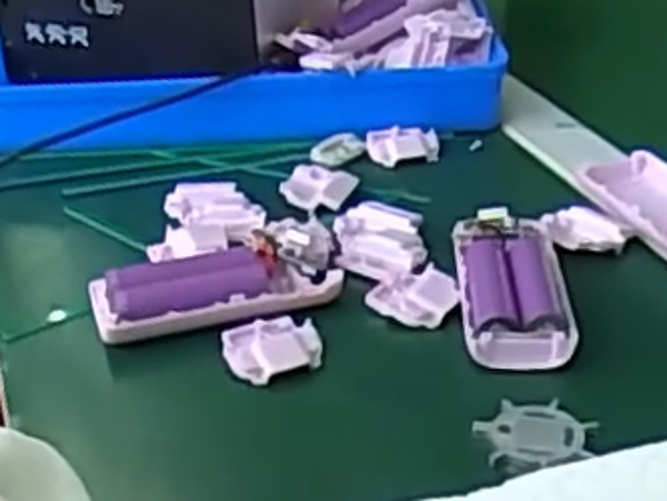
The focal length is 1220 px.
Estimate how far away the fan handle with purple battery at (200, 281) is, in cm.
53.1
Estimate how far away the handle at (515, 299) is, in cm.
52.3
